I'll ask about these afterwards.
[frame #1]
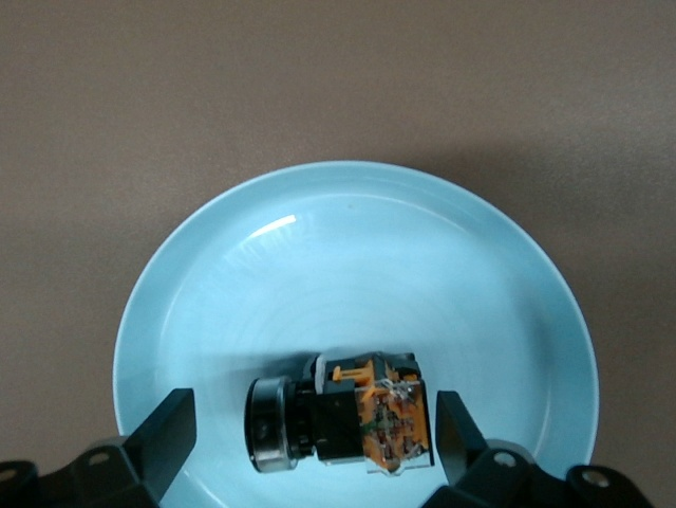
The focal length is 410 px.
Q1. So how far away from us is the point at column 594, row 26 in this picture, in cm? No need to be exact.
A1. about 15 cm

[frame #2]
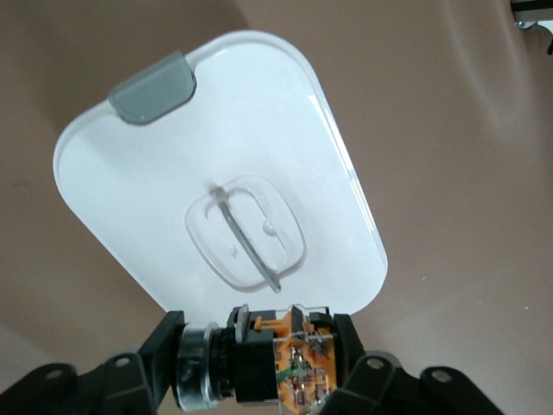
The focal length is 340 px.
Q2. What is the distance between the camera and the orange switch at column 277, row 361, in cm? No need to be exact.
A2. about 12 cm

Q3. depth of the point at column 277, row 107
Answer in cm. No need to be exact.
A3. about 27 cm

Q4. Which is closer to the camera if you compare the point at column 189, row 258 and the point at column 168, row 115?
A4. the point at column 168, row 115

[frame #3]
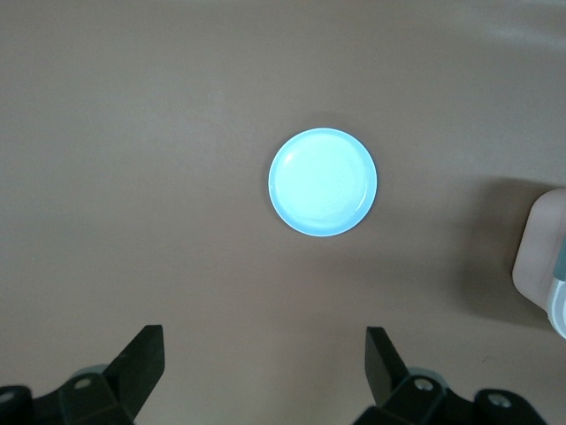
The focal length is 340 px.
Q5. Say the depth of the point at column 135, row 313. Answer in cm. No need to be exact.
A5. about 66 cm

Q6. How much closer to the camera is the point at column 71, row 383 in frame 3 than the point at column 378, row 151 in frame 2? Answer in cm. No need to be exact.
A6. 37 cm

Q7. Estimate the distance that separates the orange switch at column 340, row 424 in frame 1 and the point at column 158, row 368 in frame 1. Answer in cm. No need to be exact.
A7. about 8 cm

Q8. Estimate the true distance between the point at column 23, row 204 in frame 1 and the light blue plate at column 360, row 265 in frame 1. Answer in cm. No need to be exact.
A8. about 15 cm

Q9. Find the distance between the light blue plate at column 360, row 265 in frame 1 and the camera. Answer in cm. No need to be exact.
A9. about 16 cm

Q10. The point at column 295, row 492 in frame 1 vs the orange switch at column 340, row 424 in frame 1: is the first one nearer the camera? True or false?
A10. false

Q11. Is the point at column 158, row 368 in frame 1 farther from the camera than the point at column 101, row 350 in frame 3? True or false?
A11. false

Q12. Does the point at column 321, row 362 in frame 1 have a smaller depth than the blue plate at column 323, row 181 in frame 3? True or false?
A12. true

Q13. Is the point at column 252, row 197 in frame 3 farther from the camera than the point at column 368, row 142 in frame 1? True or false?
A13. true

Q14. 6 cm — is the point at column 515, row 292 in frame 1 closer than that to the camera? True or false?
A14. false

